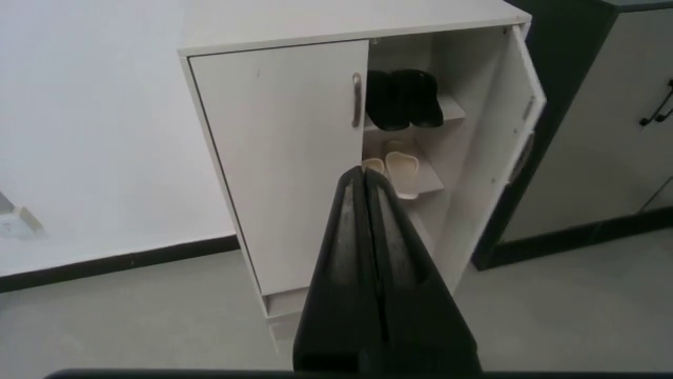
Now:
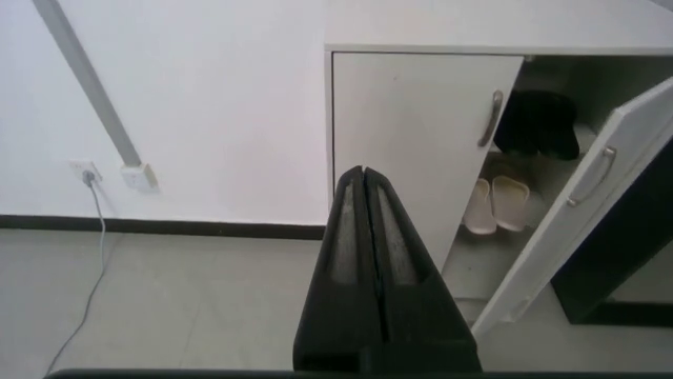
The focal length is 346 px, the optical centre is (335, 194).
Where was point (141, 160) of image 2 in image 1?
[13, 204]
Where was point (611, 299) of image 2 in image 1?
[502, 241]
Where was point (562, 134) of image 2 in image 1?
[429, 105]
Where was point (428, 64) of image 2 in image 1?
[285, 57]
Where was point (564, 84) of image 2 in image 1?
[427, 62]
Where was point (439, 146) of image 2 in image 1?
[318, 133]
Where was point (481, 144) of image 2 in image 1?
[354, 125]
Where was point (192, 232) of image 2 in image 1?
[99, 270]
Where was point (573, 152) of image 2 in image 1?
[439, 119]
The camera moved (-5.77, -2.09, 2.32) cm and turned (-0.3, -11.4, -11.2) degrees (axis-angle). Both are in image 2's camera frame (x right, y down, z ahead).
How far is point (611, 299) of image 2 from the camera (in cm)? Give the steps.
Match in image 1: (502, 241)
Lens distortion: small
Without the rotation = (502, 241) rotated by (0.3, 11.4, 11.2) degrees = (582, 288)
Parallax in x = 582 − 611 = -29 px
Pixels from centre = 582 − 335 = 247 px
Depth = (focal length × move right − pixels from centre × move ahead) ÷ parallax = (346 × (-5.77) − 247 × 2.32) ÷ (-29) = (-1996.42 − 573.04) ÷ (-29) = -2569.46 ÷ (-29) = 88.6 cm
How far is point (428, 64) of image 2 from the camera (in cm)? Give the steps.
Match in image 1: (285, 57)
Lens distortion: small
Without the rotation = (285, 57) rotated by (0.3, 11.4, 11.2) degrees = (381, 55)
Parallax in x = 381 − 428 = -47 px
Pixels from centre = 381 − 335 = 46 px
Depth = (focal length × move right − pixels from centre × move ahead) ÷ parallax = (346 × (-5.77) − 46 × 2.32) ÷ (-47) = (-1996.42 − 106.72) ÷ (-47) = -2103.14 ÷ (-47) = 44.7 cm
